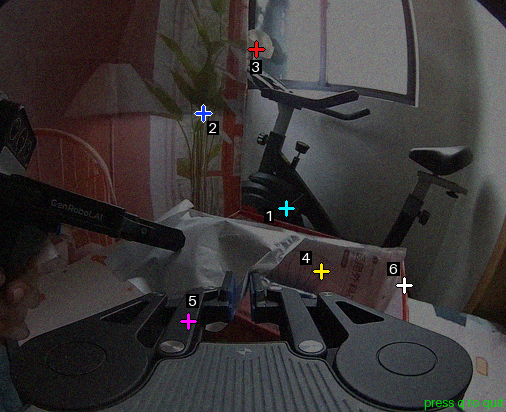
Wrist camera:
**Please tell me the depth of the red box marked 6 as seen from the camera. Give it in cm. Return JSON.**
{"result_cm": 24.9}

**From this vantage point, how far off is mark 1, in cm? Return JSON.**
{"result_cm": 90.9}

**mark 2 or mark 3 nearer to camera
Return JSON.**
{"result": "mark 2"}

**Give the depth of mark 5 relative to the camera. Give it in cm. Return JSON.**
{"result_cm": 7.5}

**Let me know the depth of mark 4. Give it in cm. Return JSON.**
{"result_cm": 33.2}

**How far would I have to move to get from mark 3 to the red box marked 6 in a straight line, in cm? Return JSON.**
{"result_cm": 132.4}

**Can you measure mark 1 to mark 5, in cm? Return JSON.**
{"result_cm": 85.9}

